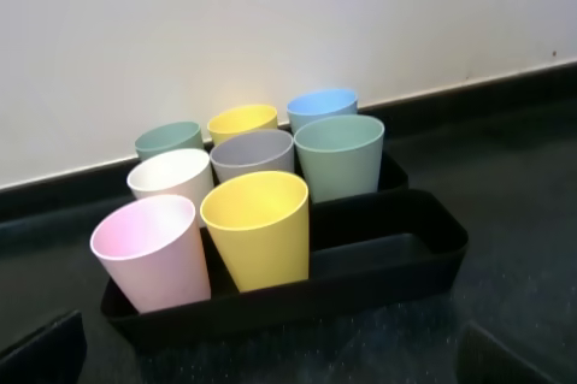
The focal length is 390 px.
With the pink cup at (146,238) as the reference, the yellow cup at (253,210) lies to the right in the picture.
the on-screen vertical direction for getting the black tray at (366,242) to the white cup at (168,173) is up
The direction the white cup at (168,173) must move sideways to be horizontally centred in the image is right.
